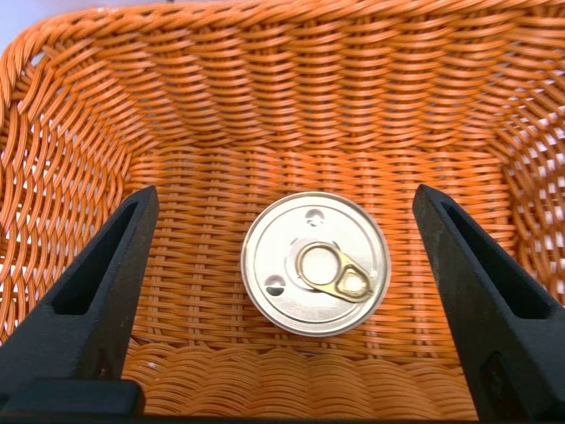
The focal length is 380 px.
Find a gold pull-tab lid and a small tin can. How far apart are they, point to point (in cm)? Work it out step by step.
Gold pull-tab lid: at (349, 286), depth ~ 18.3 cm
Small tin can: at (315, 257), depth ~ 18.8 cm
Difference in the image plane ~ 2.1 cm
Depth difference = 18.8 - 18.3 = 0.5 cm
Distance = sqrt(difference in the image plane**2 + depth difference**2) = sqrt(2.1**2 + 0.5**2) = 2.2 cm
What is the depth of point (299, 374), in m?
0.185
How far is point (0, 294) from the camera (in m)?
0.171
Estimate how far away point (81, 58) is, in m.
0.205
